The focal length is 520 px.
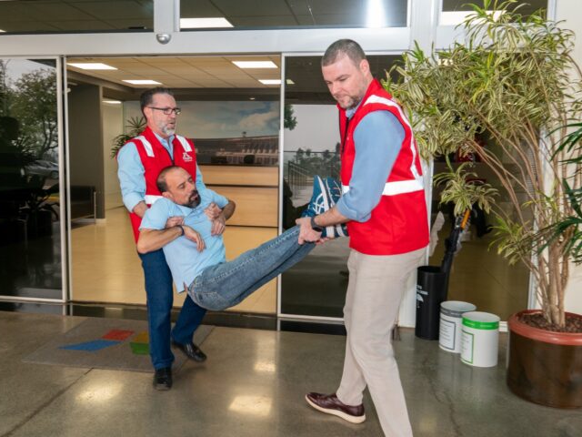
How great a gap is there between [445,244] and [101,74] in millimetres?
8663

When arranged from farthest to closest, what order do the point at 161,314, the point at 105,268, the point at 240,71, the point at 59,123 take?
1. the point at 240,71
2. the point at 105,268
3. the point at 59,123
4. the point at 161,314

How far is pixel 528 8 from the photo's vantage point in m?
3.84

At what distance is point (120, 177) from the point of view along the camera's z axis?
2.81m

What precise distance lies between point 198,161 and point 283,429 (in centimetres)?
935

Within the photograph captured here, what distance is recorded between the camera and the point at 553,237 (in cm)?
224

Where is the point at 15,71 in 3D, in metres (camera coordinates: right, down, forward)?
(-2.42, -1.29, 4.54)

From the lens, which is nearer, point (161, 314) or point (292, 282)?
point (161, 314)

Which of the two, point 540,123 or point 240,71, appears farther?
point 240,71

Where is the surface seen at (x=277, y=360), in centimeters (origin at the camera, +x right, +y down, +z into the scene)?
(-9, 94, 342)

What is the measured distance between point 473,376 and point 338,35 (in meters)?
2.61

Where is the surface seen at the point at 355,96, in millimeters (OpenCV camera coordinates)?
(254, -485, 2045)

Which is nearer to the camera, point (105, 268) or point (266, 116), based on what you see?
point (105, 268)

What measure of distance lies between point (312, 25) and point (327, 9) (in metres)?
0.17

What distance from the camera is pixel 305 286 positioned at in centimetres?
434

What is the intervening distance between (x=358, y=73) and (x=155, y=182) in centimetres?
143

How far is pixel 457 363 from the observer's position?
3410 millimetres

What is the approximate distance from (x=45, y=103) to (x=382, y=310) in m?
3.75

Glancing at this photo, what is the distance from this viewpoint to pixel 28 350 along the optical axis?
3.49m

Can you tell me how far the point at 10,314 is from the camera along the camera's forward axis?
4262 millimetres

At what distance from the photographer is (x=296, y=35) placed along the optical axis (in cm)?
399

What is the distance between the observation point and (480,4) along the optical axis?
3.89 metres

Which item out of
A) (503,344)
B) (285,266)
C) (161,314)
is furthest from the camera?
(503,344)
